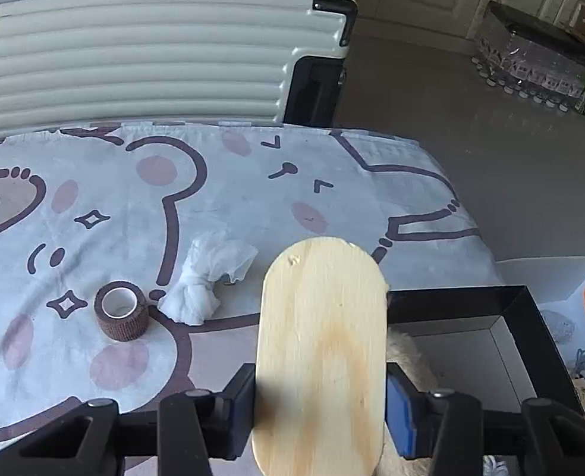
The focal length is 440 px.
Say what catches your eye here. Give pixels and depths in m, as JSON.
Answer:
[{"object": "knotted white cloth", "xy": [209, 277], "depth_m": 0.352}, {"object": "oval wooden board", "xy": [322, 360], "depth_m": 0.139}, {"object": "black box", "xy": [488, 331], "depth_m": 0.396}, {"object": "worktop", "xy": [25, 206], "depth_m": 0.419}, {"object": "brown tape roll", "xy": [120, 311], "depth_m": 0.339}]

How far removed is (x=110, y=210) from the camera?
429 mm

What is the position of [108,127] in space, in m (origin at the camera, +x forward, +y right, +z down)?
(0.502, -0.226, -0.138)

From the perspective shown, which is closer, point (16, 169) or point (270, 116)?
point (16, 169)

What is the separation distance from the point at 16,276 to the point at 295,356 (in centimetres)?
33.9

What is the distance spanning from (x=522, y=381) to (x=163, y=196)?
1.306ft

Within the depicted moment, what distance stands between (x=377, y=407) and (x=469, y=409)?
0.051 m

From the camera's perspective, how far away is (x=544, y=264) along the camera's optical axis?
586 millimetres

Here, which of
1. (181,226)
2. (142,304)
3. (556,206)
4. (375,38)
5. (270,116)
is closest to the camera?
(142,304)

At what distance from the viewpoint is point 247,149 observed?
0.521 meters

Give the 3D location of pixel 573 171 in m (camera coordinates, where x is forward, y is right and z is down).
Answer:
(1.037, 0.766, -0.197)

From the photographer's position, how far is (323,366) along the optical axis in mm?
138

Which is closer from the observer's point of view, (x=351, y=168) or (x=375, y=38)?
(x=351, y=168)

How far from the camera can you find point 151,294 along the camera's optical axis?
0.371 meters

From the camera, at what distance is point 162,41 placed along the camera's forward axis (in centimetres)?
45.7

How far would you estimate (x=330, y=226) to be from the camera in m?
0.461

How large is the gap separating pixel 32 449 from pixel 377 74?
4.078 feet

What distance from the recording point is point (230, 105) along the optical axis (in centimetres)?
54.1
